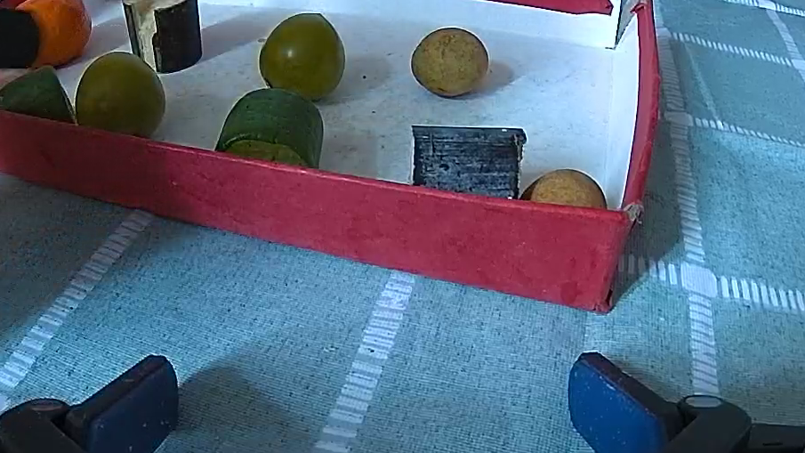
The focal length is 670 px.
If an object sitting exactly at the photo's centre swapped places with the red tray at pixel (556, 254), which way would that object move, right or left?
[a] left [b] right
b

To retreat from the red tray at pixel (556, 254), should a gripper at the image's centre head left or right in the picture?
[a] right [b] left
b

